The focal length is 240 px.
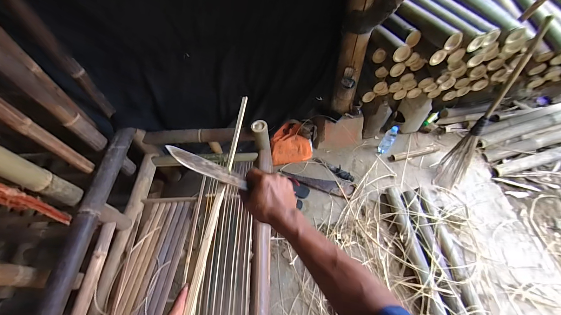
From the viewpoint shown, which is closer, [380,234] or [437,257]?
[437,257]

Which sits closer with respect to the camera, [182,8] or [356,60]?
[356,60]

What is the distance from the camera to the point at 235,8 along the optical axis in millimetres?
1344

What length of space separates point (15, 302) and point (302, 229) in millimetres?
1712

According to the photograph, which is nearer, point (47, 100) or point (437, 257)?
point (47, 100)

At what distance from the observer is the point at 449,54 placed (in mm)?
962

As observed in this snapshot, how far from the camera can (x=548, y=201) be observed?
1.339 meters

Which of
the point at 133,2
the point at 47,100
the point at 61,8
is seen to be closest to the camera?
the point at 47,100

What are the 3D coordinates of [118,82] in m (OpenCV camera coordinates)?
(-0.881, -0.408, 1.289)

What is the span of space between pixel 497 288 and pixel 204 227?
1326mm

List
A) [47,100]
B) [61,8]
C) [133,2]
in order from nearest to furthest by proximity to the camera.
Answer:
[47,100] < [61,8] < [133,2]

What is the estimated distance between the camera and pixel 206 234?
39.73 inches

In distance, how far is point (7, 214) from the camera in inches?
48.56

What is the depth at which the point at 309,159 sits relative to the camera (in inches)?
57.65

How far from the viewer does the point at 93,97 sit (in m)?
1.077

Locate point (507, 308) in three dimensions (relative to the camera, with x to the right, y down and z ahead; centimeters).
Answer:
(96.2, 64.2, 100.5)

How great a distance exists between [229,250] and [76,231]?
1.760ft

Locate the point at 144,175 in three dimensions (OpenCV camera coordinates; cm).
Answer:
(-68.4, 8.9, 119.5)

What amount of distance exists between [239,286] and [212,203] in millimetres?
370

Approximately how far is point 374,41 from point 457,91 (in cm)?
60.6

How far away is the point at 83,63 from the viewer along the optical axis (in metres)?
1.185

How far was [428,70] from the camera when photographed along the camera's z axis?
1077 millimetres

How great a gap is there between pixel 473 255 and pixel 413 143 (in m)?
0.666
